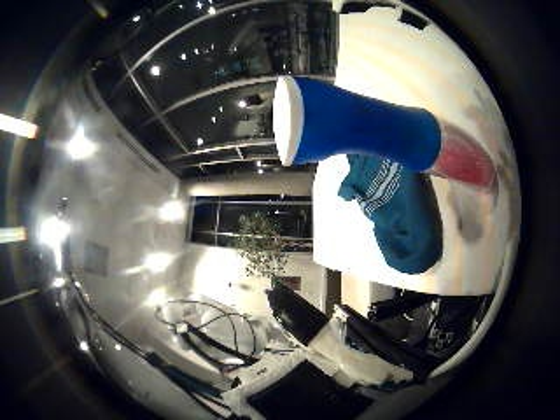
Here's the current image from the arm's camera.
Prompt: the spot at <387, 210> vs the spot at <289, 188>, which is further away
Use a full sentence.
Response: In terms of distance to the camera, between the spot at <387, 210> and the spot at <289, 188> the larger belongs to the spot at <289, 188>.

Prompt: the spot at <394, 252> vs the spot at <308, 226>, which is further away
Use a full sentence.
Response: In terms of distance to the camera, between the spot at <394, 252> and the spot at <308, 226> the larger belongs to the spot at <308, 226>.

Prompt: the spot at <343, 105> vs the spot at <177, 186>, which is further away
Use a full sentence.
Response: In terms of distance to the camera, between the spot at <343, 105> and the spot at <177, 186> the larger belongs to the spot at <177, 186>.

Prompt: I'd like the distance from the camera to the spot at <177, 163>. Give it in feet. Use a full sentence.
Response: From the lens, the spot at <177, 163> is about 9.9 feet away.

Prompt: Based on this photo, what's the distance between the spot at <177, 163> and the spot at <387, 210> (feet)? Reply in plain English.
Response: Straight-line distance, the spot at <177, 163> to the spot at <387, 210>: 14.3 feet.

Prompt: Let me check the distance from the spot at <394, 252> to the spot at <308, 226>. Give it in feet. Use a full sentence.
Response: The actual distance between the spot at <394, 252> and the spot at <308, 226> is close to 9.9 feet.

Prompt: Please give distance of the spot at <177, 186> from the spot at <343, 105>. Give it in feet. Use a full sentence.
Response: The direct distance between the spot at <177, 186> and the spot at <343, 105> works out to 14.1 feet.

